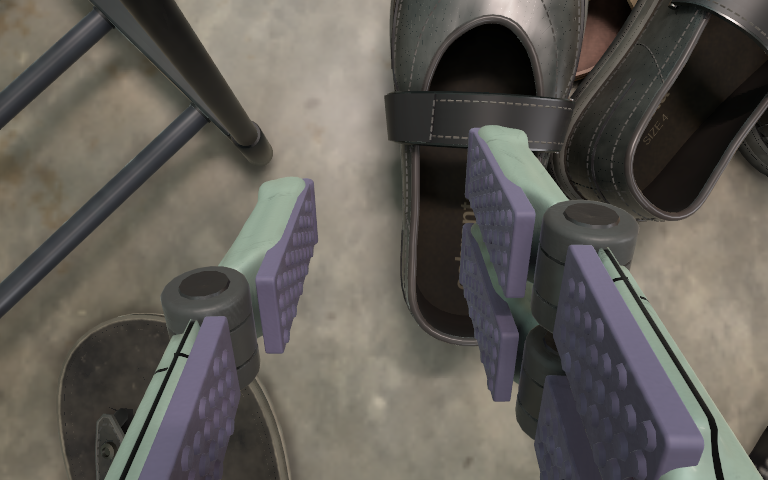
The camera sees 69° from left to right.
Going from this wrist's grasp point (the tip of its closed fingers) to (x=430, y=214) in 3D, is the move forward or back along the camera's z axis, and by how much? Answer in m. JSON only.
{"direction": "forward", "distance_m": 0.163}

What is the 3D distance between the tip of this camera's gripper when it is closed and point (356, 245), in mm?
193

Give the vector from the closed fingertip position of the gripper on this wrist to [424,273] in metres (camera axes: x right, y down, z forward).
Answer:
(0.020, 0.018, 0.169)

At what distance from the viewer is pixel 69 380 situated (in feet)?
0.951

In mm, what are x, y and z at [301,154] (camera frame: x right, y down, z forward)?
(-48, -50, 325)

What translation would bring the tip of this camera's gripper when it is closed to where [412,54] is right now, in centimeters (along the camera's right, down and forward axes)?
(1.2, -8.5, 12.2)

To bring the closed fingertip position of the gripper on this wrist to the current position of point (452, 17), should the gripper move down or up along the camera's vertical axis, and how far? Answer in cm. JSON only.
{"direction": "up", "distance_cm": 10.0}

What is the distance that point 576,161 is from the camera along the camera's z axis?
11.21 inches

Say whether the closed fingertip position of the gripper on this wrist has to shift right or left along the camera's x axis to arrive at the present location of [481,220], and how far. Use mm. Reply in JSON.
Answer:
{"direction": "right", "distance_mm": 20}

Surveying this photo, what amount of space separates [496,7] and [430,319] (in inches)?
5.87

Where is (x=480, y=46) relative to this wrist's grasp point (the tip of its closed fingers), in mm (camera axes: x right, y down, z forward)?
(47, -97, 147)

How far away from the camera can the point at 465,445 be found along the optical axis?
0.316 m

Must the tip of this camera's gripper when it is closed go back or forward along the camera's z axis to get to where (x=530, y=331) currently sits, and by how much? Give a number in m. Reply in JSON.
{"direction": "back", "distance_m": 0.025}

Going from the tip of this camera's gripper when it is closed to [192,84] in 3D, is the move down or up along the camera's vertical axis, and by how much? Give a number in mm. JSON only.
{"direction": "up", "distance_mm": 56}

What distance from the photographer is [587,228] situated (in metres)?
0.086

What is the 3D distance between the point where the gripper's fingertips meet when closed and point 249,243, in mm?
34

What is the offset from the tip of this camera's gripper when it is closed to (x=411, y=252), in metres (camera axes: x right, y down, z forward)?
(0.011, 0.005, 0.124)

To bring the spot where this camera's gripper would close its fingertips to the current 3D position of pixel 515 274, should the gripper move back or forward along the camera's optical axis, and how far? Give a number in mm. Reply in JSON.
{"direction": "back", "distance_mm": 31}

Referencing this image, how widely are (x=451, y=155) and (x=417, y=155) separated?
0.039 metres
